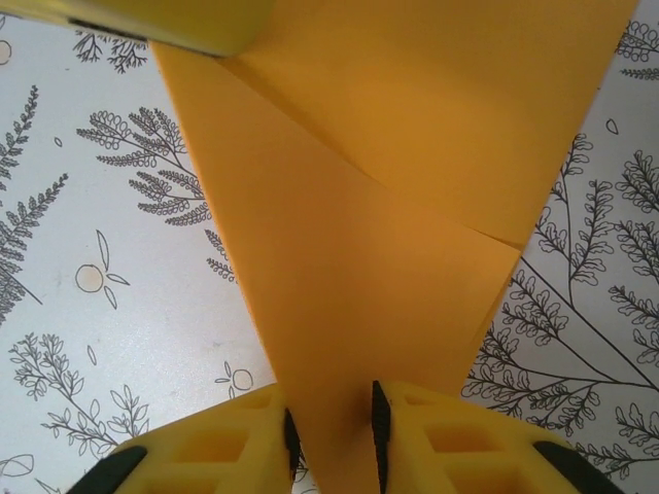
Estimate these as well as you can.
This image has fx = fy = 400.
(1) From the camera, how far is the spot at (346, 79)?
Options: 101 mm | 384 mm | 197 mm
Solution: 101 mm
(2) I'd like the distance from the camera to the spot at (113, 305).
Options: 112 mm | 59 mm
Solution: 112 mm
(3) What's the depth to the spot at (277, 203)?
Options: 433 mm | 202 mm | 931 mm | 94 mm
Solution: 94 mm
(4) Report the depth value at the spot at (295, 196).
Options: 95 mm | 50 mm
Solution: 95 mm
